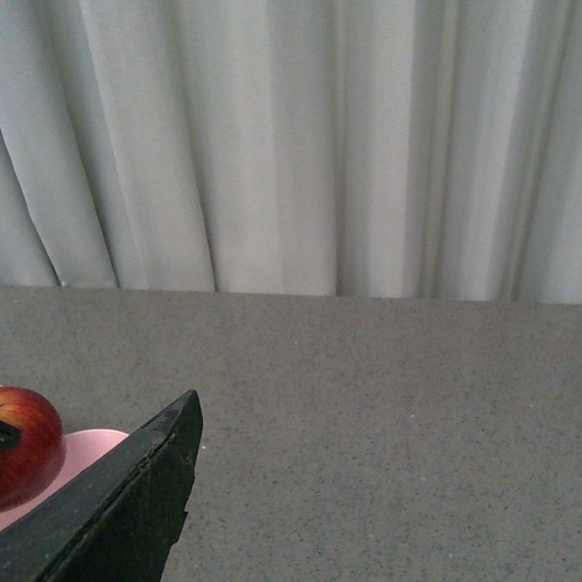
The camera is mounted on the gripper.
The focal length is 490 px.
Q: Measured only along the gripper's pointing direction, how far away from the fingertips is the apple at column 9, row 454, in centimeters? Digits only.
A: 12.2
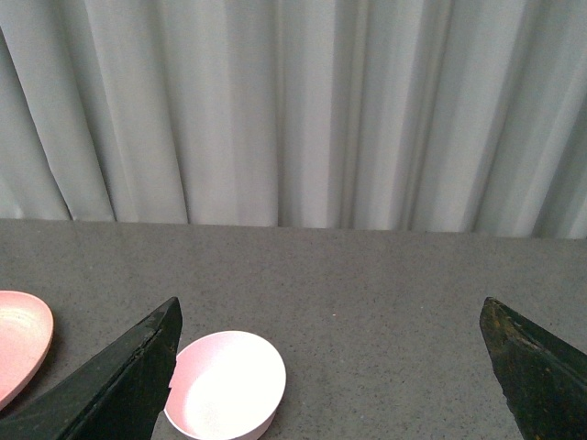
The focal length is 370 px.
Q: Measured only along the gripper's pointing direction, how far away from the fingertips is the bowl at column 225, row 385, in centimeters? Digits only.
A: 18.8
